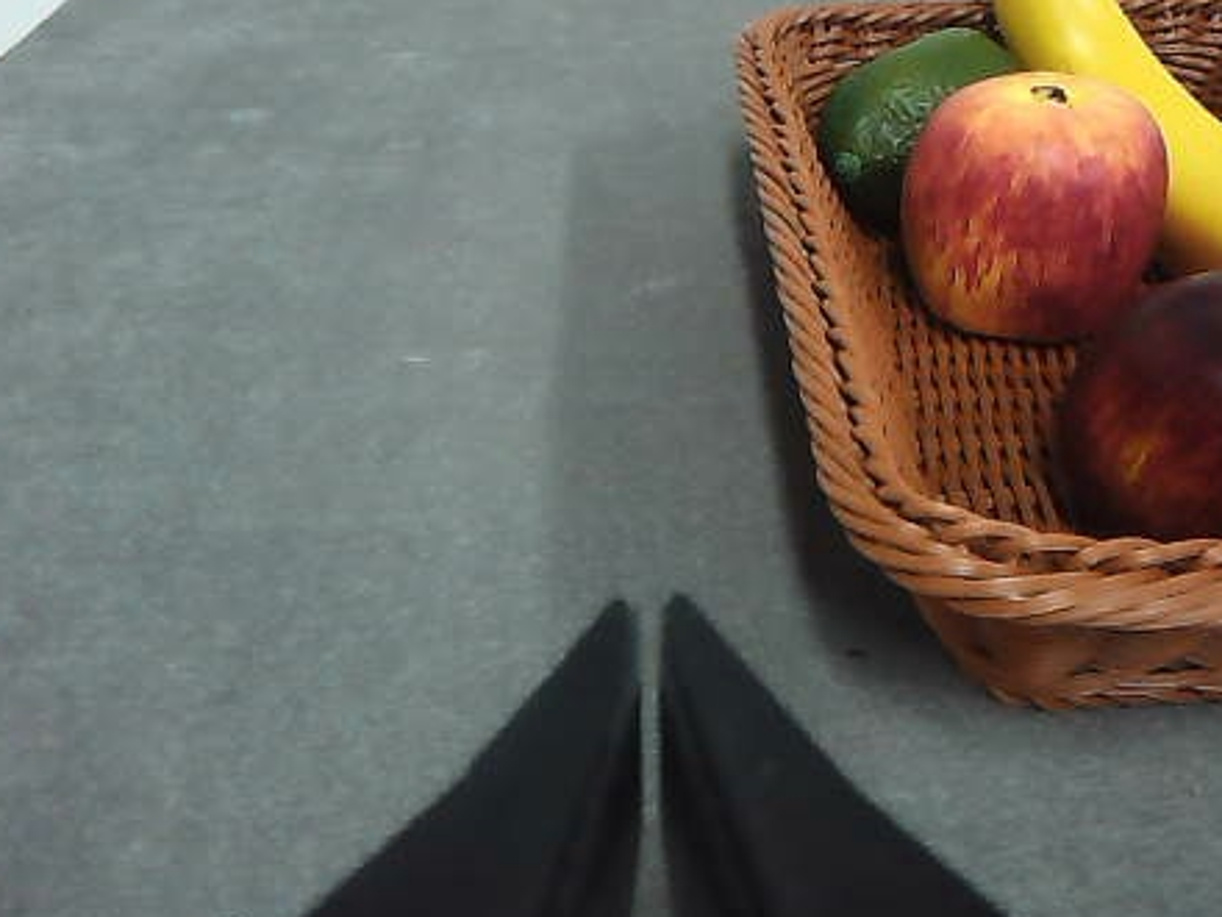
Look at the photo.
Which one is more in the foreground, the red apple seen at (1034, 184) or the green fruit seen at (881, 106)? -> the red apple
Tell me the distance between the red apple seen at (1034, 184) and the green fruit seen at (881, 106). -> 7.8 centimetres
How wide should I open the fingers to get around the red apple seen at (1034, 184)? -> 6.7 centimetres
